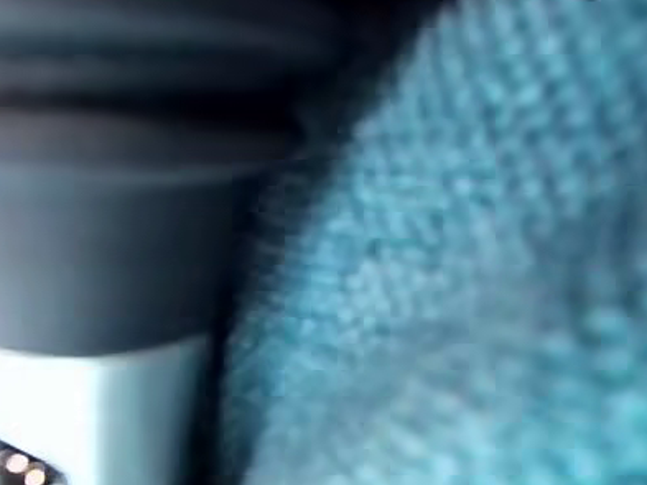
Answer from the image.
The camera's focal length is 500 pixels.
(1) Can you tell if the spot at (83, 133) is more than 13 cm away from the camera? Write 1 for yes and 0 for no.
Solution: 0
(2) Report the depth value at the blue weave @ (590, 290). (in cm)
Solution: 8.2
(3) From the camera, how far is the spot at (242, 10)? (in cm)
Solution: 7.8
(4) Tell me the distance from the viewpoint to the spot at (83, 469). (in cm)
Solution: 8.6
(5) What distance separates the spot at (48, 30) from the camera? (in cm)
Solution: 8.2
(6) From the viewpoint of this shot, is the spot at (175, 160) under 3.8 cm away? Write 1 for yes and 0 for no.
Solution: 0
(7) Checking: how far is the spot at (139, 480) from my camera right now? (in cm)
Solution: 8.8
